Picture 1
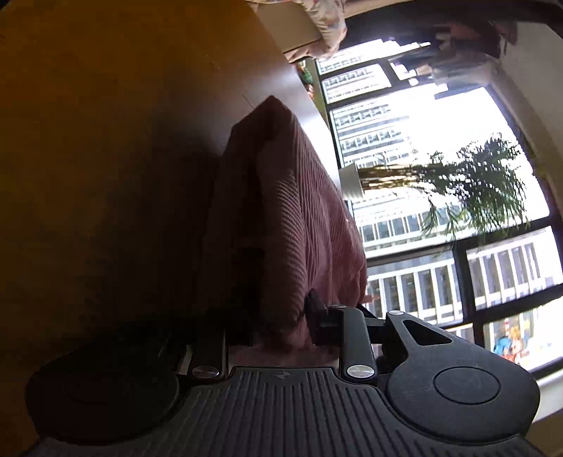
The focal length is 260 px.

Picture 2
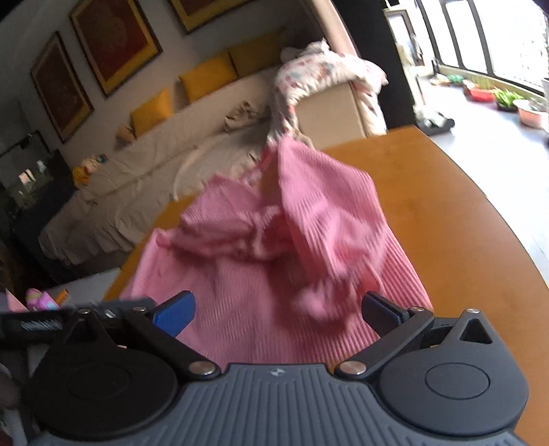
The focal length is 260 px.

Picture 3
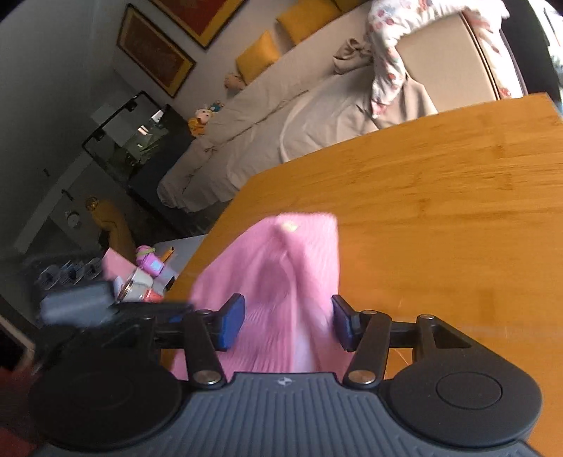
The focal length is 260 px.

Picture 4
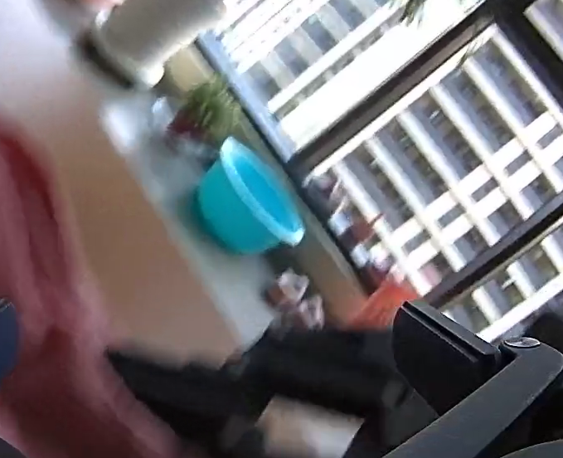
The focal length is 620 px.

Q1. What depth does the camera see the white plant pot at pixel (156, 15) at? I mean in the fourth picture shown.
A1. 185.1 cm

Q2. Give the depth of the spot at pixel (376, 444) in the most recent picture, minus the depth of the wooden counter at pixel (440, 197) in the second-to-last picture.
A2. 2.8 cm

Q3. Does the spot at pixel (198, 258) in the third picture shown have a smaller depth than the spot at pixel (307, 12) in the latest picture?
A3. yes

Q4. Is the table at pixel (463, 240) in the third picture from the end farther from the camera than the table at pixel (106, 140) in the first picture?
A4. yes

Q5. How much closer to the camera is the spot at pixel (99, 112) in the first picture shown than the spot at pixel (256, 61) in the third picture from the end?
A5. 121.6 cm

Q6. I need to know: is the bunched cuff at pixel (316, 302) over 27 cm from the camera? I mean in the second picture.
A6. no

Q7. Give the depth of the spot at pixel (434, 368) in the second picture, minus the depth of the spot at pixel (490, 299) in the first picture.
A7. -155.4 cm

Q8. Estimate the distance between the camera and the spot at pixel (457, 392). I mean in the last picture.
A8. 11.3 cm

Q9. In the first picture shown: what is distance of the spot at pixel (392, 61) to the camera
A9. 260.3 cm

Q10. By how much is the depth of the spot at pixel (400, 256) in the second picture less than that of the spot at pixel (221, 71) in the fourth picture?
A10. 192.7 cm

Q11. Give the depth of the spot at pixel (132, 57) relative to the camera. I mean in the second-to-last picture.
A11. 202.1 cm

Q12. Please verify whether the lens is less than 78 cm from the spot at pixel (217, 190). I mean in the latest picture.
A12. no

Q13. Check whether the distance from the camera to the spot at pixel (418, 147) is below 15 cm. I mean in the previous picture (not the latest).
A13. no

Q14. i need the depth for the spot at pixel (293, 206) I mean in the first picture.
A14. 11.3 cm

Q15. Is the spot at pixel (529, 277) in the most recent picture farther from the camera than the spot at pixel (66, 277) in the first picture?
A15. yes

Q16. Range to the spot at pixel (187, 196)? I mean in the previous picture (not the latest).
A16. 208.4 cm

